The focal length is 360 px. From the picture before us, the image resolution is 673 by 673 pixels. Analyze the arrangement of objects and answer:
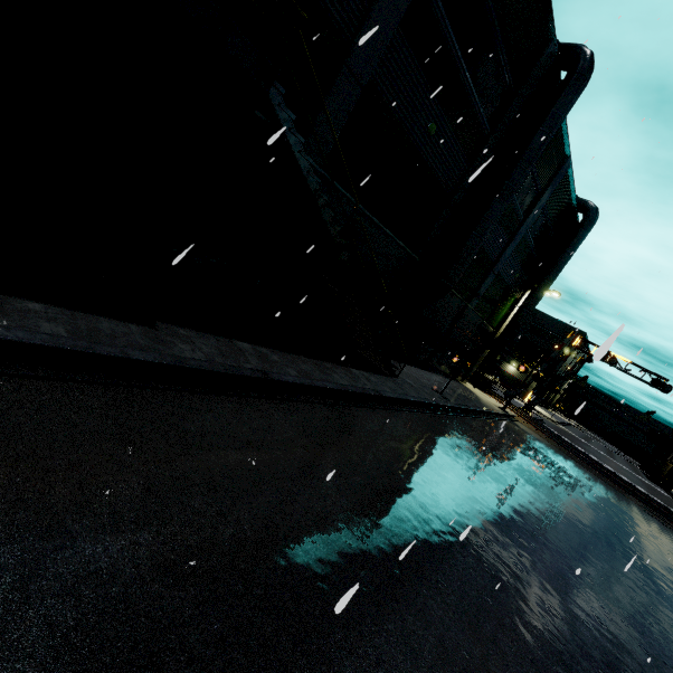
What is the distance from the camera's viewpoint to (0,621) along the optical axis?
2255mm

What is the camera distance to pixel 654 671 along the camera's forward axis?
614 centimetres

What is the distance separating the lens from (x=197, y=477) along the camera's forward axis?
14.2 ft

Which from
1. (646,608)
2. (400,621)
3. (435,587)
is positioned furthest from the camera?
(646,608)

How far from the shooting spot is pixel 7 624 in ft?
7.41

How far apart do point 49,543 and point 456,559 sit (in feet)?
18.6

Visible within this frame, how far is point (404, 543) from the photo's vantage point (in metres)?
5.47

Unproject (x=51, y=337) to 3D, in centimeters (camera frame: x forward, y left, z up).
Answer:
(477, 385, -2)

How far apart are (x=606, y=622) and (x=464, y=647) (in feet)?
15.5

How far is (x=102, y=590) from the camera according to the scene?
2718 mm

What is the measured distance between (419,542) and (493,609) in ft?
4.23

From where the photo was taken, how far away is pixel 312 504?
16.7 ft

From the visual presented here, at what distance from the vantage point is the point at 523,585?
6327 mm

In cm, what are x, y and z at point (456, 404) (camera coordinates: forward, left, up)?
(1816, -608, -349)

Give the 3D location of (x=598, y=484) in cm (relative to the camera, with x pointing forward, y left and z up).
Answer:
(2207, -1608, -917)

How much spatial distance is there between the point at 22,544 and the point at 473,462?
11451mm

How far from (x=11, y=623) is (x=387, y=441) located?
7.61 metres

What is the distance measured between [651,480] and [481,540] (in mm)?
67620

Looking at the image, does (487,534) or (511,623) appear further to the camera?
(487,534)

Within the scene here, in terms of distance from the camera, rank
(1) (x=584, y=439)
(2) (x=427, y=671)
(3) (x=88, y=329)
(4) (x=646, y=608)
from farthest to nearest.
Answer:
(1) (x=584, y=439) → (4) (x=646, y=608) → (3) (x=88, y=329) → (2) (x=427, y=671)

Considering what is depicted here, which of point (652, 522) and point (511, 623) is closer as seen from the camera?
point (511, 623)

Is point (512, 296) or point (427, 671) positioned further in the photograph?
point (512, 296)

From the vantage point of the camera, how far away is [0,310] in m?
4.72
